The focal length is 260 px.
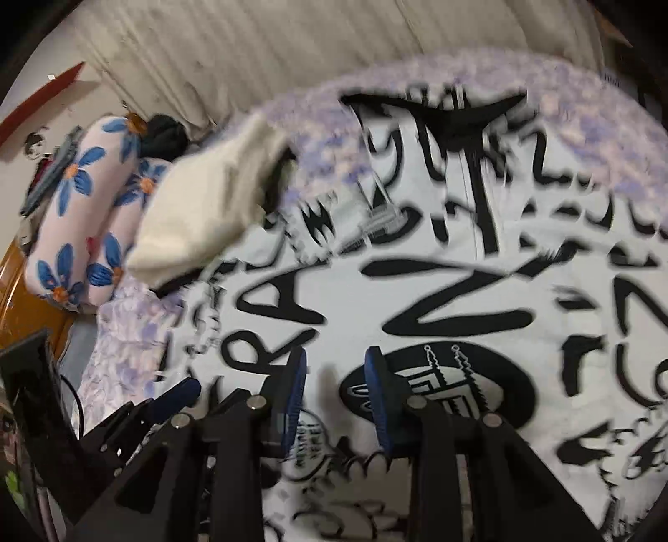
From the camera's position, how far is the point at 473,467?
5.7cm

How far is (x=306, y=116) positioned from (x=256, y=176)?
361 millimetres

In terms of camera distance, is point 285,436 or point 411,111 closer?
point 285,436

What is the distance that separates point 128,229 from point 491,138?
0.844 meters

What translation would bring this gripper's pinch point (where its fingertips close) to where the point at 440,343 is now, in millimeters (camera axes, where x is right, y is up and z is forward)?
(67, -1, 22)

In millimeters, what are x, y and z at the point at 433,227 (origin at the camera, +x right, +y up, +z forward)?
(84, 50, 202)

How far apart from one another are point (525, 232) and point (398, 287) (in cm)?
12.2

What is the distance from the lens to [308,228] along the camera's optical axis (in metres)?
0.259

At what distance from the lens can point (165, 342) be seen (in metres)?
0.284

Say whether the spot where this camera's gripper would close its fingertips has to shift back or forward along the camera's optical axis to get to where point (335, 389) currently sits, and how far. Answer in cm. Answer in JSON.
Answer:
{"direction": "forward", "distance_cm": 3.5}

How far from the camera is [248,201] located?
0.925 feet

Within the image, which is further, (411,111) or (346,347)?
(411,111)

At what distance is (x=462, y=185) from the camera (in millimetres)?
206

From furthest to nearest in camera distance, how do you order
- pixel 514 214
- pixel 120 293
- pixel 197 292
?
pixel 120 293 > pixel 197 292 > pixel 514 214

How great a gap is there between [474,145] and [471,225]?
113 mm

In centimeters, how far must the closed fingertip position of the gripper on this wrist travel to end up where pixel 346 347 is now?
5.4

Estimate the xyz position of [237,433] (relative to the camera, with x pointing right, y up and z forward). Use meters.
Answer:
(-0.029, -0.045, 0.065)

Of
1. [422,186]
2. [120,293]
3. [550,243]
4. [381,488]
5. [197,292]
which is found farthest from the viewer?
[120,293]

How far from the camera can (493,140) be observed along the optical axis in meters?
0.210

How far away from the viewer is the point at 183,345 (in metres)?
0.256

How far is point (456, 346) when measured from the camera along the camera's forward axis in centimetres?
14.5

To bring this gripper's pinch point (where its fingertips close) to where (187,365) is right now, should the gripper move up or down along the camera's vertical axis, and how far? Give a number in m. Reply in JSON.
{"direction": "down", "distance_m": 0.051}

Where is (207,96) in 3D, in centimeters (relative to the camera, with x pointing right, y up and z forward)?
(-60.5, 90.7, 86.2)

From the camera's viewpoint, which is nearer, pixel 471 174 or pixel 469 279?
pixel 469 279

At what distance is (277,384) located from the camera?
0.312 feet

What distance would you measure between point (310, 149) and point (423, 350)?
38.3 cm

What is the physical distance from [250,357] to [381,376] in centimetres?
14.9
